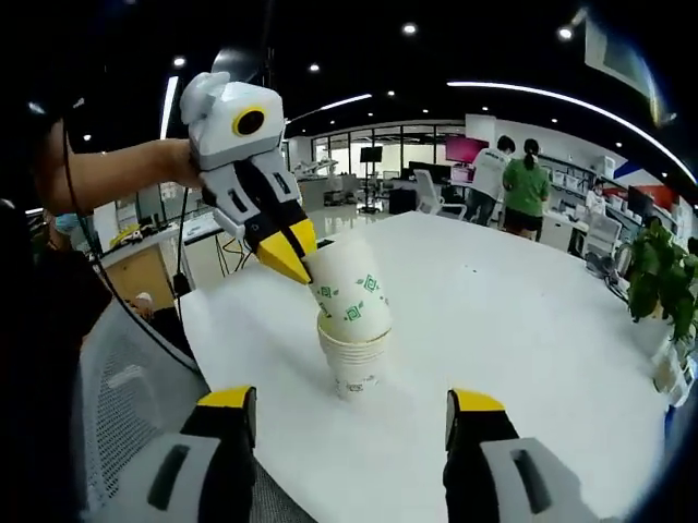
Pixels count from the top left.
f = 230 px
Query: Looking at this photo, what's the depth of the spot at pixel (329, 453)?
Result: approx. 0.188 metres
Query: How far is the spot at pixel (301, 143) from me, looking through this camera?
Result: approx. 5.175 metres
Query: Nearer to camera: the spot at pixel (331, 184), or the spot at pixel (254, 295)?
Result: the spot at pixel (254, 295)
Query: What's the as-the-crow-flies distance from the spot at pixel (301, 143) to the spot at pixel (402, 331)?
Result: approx. 6.203 metres
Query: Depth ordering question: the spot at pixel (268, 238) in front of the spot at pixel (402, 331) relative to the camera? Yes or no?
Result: yes
